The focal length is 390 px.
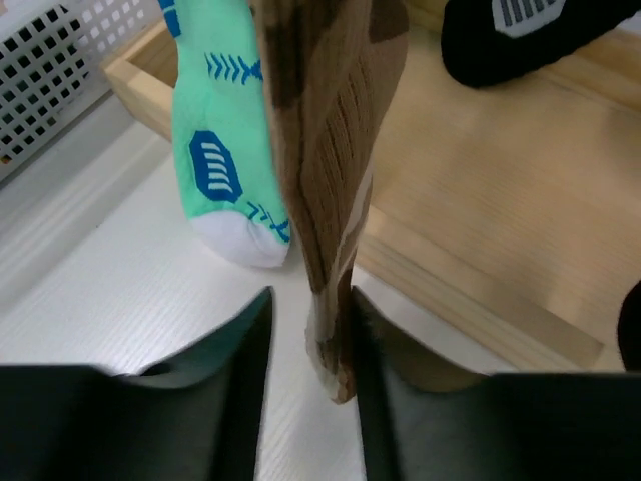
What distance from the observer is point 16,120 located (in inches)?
10.53

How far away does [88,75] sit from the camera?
11.66 inches

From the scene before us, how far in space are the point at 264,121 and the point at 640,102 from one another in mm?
286

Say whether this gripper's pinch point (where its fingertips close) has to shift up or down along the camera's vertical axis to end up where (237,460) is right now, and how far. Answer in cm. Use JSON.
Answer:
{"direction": "down", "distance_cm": 2.5}

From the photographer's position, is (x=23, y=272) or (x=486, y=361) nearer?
(x=486, y=361)

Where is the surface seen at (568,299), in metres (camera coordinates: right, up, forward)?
(0.152, -0.034, 0.238)

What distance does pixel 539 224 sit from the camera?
0.260m

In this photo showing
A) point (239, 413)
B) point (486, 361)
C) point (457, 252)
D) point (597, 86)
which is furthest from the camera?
point (597, 86)

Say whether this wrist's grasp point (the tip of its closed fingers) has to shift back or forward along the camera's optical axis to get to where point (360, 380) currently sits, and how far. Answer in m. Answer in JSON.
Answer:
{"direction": "back", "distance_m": 0.031}

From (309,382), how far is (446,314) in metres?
0.089

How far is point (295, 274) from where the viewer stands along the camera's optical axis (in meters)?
0.256

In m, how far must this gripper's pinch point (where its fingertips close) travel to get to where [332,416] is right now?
0.104

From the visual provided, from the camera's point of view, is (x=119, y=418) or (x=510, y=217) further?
(x=510, y=217)

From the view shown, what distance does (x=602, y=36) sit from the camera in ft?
0.896

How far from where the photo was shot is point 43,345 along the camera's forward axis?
0.243 m

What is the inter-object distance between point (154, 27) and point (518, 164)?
0.287 meters

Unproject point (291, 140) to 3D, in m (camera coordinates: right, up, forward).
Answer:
(-0.005, 0.019, 0.072)

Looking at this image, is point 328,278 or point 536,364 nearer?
point 328,278

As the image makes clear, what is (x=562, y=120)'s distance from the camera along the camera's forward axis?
11.66 inches

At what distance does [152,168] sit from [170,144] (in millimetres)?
25

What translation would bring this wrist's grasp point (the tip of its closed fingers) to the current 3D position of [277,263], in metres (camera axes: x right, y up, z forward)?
(-0.022, 0.009, 0.089)

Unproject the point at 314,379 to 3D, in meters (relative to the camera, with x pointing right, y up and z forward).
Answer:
(-0.003, -0.079, 0.228)

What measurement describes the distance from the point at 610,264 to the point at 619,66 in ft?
0.486

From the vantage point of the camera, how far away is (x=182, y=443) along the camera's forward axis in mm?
56

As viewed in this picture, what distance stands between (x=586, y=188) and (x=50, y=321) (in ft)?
1.213

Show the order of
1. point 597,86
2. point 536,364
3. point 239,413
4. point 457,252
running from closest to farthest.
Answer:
point 239,413
point 536,364
point 457,252
point 597,86

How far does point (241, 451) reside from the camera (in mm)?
85
